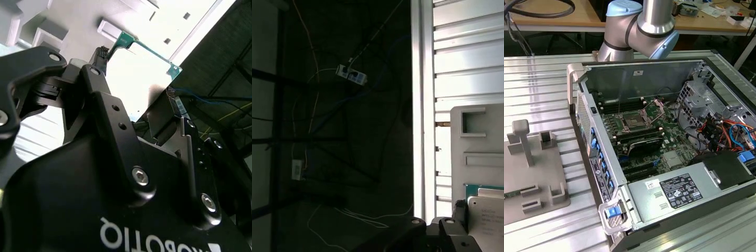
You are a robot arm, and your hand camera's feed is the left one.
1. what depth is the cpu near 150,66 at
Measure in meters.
0.148 m
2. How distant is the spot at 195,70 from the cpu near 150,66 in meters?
1.105 m
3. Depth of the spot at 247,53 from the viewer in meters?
1.094 m
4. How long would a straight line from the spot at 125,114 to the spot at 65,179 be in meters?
0.040 m
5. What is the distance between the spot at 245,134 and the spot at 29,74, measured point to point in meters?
1.685 m
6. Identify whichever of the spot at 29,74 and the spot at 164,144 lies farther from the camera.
the spot at 164,144
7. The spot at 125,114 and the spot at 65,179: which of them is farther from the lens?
the spot at 125,114
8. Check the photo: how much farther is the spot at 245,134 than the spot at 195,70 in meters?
0.355 m
